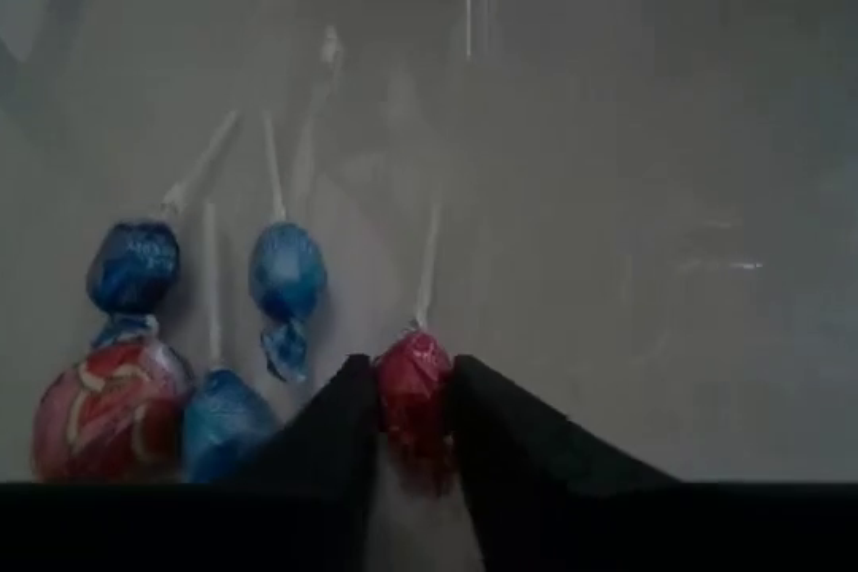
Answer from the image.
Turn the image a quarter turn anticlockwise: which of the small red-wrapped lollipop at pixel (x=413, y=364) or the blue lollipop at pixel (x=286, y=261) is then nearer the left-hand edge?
the blue lollipop
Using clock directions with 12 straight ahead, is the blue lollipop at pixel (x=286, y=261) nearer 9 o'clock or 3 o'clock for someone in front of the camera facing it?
3 o'clock
